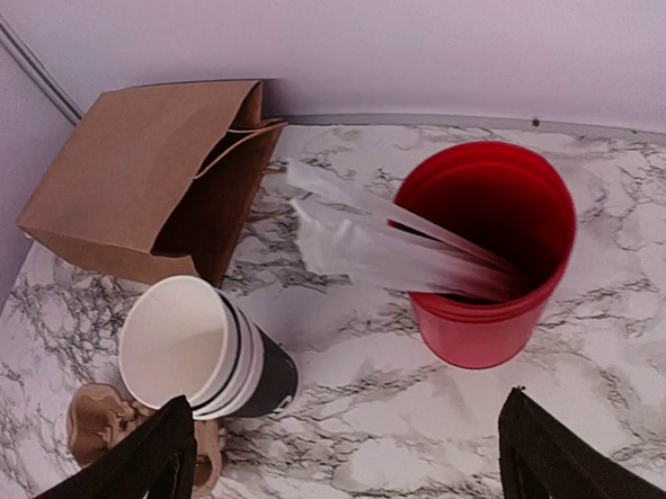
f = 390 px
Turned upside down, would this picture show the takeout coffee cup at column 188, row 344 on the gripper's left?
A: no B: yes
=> A: no
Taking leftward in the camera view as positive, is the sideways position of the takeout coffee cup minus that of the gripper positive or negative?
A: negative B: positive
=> B: positive
